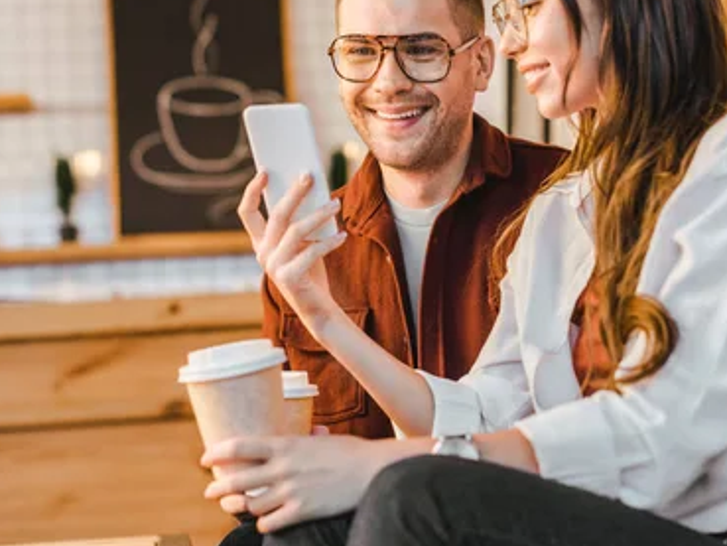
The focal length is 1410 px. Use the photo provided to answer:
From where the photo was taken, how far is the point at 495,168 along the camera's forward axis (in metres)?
2.10

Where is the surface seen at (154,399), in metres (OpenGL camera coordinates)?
(-0.48, -0.29, -3.32)

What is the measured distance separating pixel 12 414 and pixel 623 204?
2.26 metres

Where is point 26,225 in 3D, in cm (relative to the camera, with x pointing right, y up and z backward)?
(-115, 16, -493)

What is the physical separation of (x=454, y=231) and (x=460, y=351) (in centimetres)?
18

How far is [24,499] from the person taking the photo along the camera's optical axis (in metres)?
3.28

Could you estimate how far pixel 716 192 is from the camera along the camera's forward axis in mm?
1223

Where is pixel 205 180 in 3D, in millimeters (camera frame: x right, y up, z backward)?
(-542, 319, -4910)

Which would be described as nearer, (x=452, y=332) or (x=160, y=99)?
(x=452, y=332)

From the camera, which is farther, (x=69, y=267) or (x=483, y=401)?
(x=69, y=267)

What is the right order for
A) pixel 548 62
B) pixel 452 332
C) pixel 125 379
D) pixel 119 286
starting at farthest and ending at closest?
pixel 119 286 > pixel 125 379 > pixel 452 332 > pixel 548 62

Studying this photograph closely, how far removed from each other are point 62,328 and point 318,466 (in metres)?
2.19

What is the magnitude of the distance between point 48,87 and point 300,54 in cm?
88

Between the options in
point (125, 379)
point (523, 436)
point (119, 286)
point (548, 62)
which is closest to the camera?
point (523, 436)

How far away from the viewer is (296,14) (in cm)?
504

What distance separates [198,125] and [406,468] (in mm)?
3932

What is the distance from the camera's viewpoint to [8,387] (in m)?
3.31

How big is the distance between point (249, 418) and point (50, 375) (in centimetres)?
215

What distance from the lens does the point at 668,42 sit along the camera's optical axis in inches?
54.5

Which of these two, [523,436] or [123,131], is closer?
[523,436]

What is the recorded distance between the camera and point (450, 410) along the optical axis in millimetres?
1515

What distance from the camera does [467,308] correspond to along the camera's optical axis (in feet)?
6.62

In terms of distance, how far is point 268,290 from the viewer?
215 cm
